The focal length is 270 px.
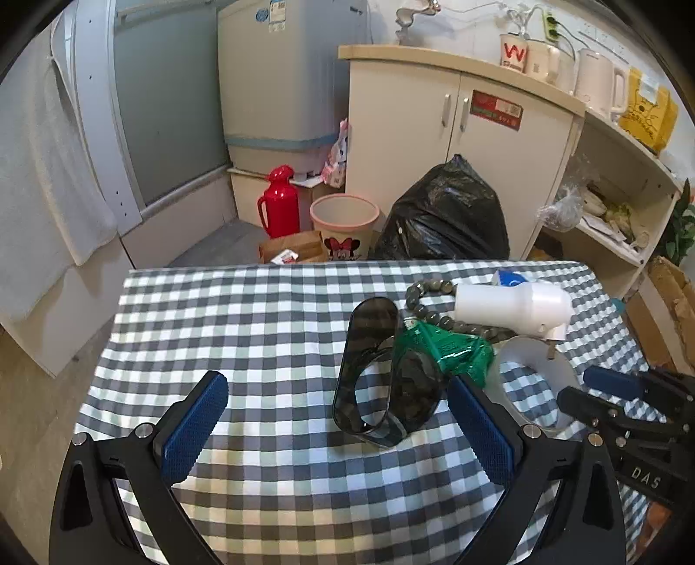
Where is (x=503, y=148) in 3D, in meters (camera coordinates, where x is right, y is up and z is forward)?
(0.465, 0.419, 0.558)

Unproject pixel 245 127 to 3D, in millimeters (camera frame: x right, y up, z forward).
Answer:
(-359, 668, 847)

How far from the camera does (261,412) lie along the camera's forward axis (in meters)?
0.15

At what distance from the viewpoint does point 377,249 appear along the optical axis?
80.6 centimetres

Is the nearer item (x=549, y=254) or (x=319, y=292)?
(x=319, y=292)

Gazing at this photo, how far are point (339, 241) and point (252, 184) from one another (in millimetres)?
519

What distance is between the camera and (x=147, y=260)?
92.3cm

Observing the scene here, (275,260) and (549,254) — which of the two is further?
(549,254)

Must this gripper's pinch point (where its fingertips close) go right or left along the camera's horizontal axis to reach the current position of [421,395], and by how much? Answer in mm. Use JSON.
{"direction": "right", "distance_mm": 44}

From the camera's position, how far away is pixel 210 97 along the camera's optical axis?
2.589 ft

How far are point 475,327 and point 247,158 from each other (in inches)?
43.00

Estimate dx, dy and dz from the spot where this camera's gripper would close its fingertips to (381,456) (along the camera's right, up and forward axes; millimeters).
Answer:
(26, -55, 3)

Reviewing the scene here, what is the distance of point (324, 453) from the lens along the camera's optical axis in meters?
0.14

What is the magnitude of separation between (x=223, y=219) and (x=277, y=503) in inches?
51.68

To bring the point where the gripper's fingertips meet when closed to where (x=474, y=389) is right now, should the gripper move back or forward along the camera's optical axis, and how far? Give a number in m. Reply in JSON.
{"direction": "back", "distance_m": 0.040}

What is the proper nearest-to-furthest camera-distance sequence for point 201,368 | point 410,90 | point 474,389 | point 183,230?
point 474,389, point 201,368, point 410,90, point 183,230

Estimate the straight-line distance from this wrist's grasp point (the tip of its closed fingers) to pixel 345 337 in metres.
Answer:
0.07

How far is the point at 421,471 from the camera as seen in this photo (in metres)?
0.13

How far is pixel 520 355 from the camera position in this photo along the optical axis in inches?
6.81

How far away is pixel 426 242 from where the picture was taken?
697mm

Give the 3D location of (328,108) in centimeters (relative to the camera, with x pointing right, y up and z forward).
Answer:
(-3.2, 65.9, 76.2)

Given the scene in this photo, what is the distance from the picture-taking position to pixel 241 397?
6.22 inches

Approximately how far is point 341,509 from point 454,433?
82 millimetres

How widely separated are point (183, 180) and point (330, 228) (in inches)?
27.58

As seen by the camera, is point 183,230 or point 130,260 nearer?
point 130,260

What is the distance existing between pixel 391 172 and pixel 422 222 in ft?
0.80

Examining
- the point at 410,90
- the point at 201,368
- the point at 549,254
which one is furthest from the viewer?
the point at 549,254
